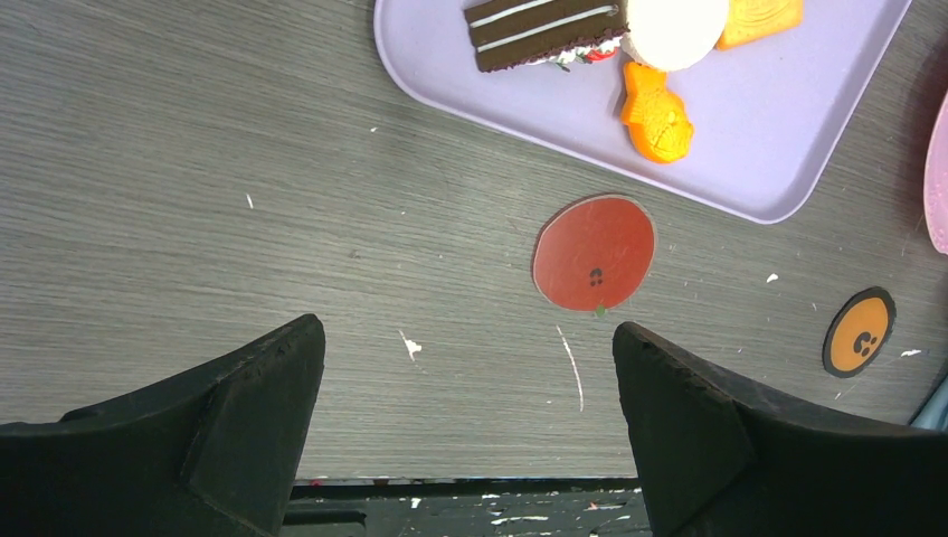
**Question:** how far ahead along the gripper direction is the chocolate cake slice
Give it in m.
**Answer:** Around 0.146 m.

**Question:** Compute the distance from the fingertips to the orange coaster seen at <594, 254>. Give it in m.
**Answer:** Around 0.179 m.

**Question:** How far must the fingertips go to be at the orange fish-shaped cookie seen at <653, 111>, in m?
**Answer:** Around 0.186 m.

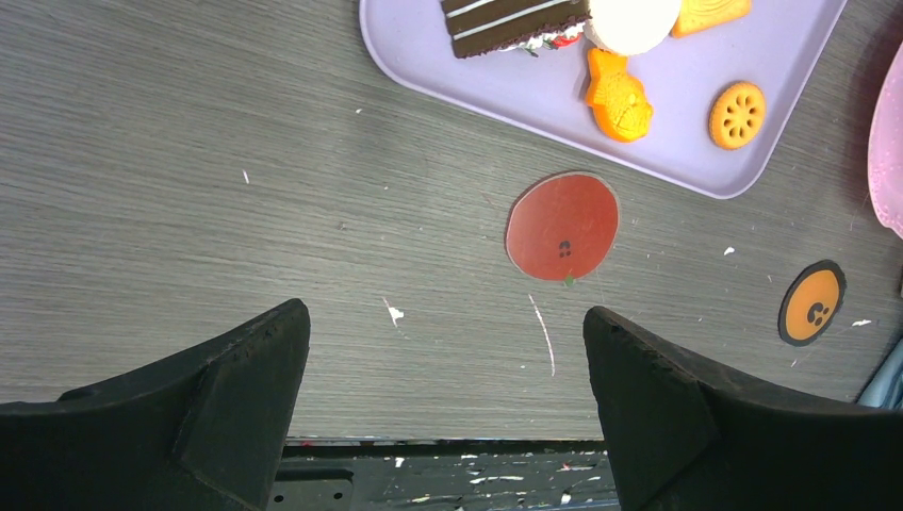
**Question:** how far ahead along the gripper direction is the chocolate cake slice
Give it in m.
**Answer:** Around 0.161 m.

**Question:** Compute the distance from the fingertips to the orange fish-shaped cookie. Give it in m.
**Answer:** Around 0.196 m.

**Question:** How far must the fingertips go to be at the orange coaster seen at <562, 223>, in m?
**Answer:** Around 0.188 m.

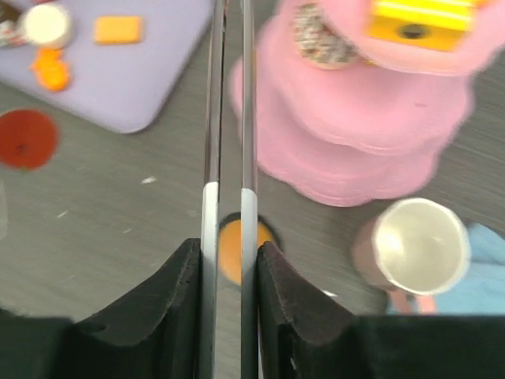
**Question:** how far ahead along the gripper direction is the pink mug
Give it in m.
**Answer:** Around 0.163 m.

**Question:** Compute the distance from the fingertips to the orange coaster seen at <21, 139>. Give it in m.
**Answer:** Around 0.439 m.

